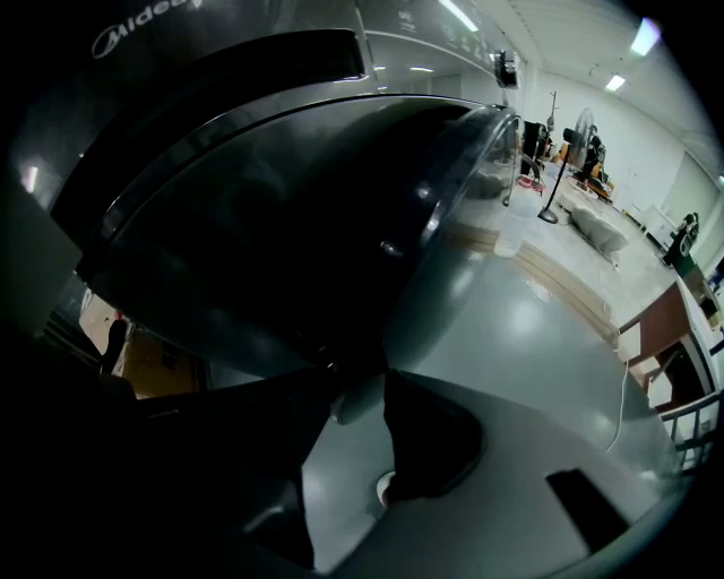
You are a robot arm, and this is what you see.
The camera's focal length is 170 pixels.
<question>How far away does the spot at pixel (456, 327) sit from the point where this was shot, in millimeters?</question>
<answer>Estimated at 663 millimeters.</answer>
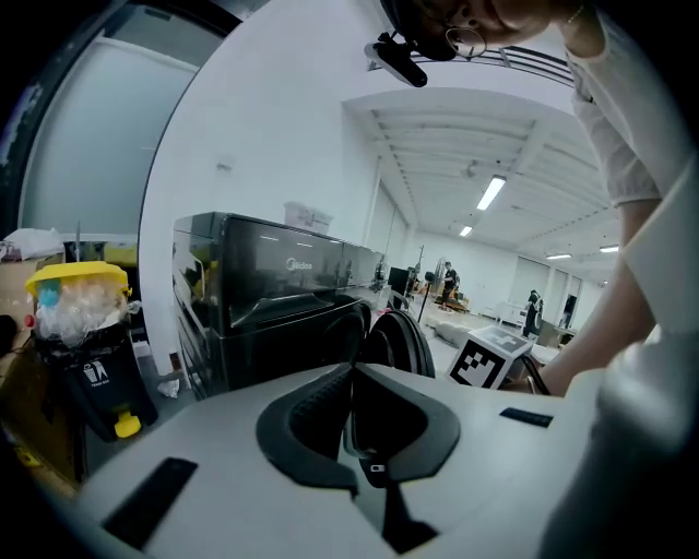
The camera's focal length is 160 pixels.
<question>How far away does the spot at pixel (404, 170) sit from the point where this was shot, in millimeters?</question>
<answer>Estimated at 2690 millimeters.</answer>
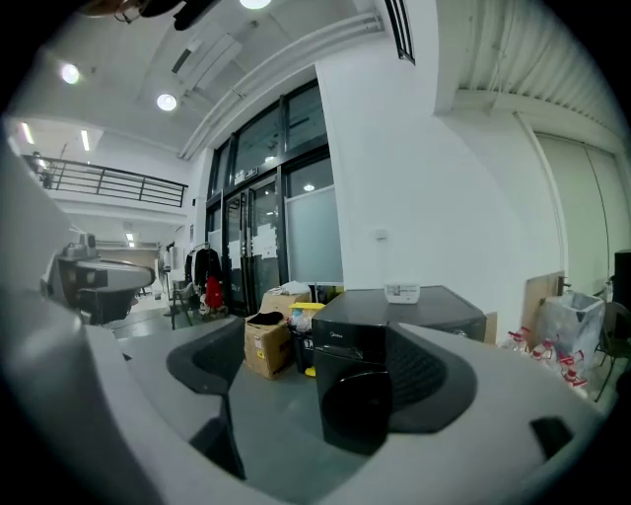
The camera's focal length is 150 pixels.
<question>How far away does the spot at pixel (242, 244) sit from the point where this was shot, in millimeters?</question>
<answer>Estimated at 2469 millimeters.</answer>
